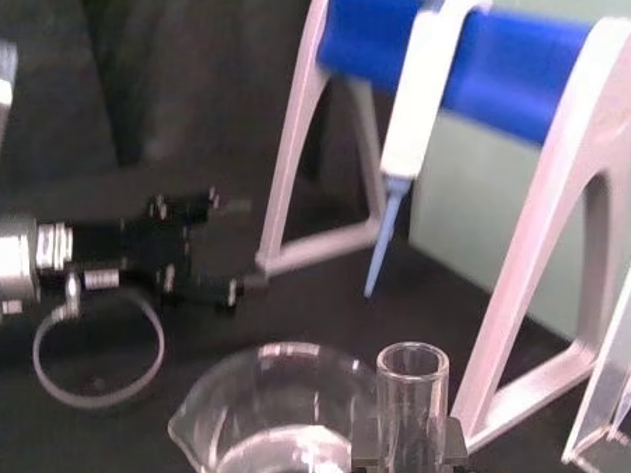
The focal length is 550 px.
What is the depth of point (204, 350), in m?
0.471
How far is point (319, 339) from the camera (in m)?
0.496
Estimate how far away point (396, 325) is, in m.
0.521
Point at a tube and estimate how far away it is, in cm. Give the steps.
Pixel: (413, 368)
Edge pixels: (379, 445), (444, 445)
Size in the image = 444 - 379 = 65 px
Real size ~ 1.7 cm
Distance = focal length * real size / size in the image = 550 * 1.7 / 65 = 14.4 cm
